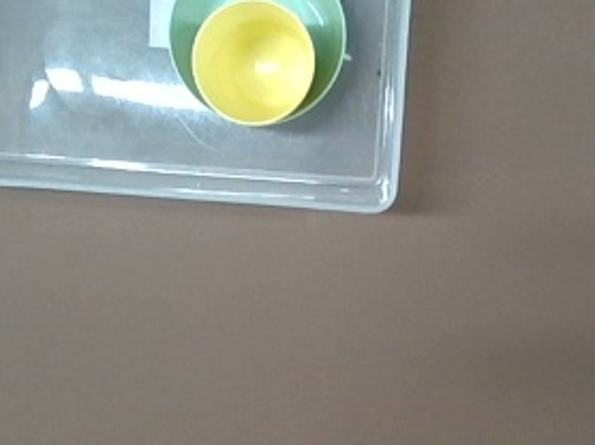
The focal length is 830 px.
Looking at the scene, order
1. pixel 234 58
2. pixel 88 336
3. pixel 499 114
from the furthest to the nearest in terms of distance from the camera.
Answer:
pixel 88 336, pixel 499 114, pixel 234 58

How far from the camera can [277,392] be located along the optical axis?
2.093 feet

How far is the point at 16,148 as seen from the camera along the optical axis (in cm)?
64.4

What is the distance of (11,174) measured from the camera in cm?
59.4

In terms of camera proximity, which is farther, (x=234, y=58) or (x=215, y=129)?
(x=215, y=129)

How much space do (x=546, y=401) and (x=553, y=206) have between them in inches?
5.89

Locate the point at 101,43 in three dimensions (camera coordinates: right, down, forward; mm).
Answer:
(-139, -128, 629)

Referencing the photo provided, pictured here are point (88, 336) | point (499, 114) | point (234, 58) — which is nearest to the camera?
point (234, 58)

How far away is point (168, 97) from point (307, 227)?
139mm

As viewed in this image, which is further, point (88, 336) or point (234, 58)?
point (88, 336)

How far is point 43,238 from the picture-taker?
64.8 centimetres

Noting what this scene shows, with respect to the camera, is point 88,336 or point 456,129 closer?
point 456,129

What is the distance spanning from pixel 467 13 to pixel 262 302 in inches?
10.25

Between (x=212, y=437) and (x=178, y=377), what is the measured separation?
54 millimetres

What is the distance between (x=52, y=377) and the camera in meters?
0.658

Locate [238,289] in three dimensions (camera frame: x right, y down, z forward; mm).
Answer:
(-43, 51, 634)

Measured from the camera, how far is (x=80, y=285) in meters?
0.648

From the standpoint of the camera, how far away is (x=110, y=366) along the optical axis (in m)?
0.652

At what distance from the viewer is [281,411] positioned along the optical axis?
63.9cm

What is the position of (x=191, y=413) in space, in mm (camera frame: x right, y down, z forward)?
(-81, 149, 648)

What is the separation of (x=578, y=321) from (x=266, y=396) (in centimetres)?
24.5

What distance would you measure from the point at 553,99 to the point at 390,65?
4.75 inches

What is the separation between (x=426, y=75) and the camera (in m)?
0.602
